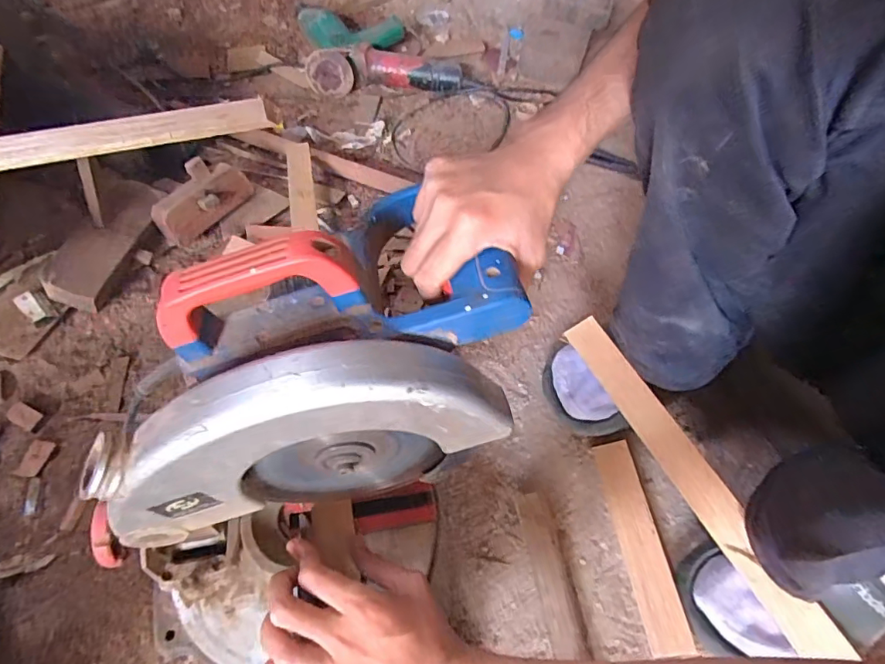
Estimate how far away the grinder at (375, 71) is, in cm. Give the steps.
Edges: (305, 73), (460, 66)
True span ≈ 29.0 cm
Span in the image = √((460 - 305)² + (73 - 66)²) = 155 px
Focal length ≈ 510 px
Distance from the camera = focal length · true span / span in the image = 510 · 29.0 / 155 = 95.4 cm
